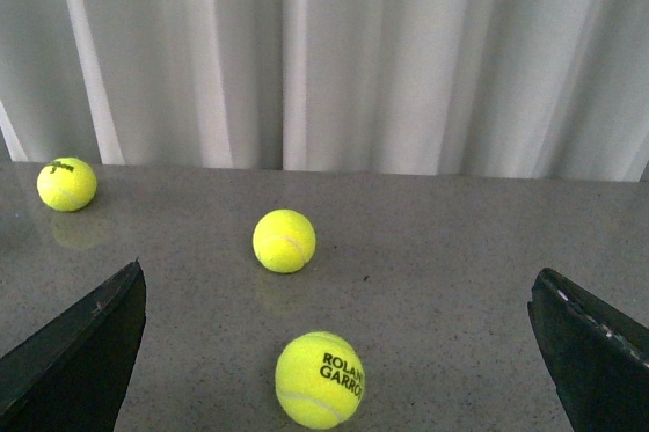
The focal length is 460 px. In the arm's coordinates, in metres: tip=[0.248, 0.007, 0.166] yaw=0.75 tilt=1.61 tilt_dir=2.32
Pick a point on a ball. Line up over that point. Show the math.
Ball: at (319, 378)
Going straight down, the gripper lands: below the picture
Gap right in the picture ≈ 0.005 m
Gap up in the picture ≈ 0.142 m
Picture right, in the arm's axes = (cos(yaw), sin(yaw)) = (cos(0.75), sin(0.75)) = (0.732, 0.682)
Picture up, in the arm's axes = (-sin(yaw), cos(yaw)) = (-0.682, 0.732)
Move = gap right × picture right + gap up × picture up = 0.005 × (0.732, 0.682) + 0.142 × (-0.682, 0.732) = (-0.093, 0.107) m
New position = tip + move = (0.248, 0.007) + (-0.093, 0.107) = (0.155, 0.114) m
Distance to move = √((-0.093)² + 0.107²) = 0.142 m
Lined up to begin with (within 0.02 m)? 0.142 ≥ 0.02, so no
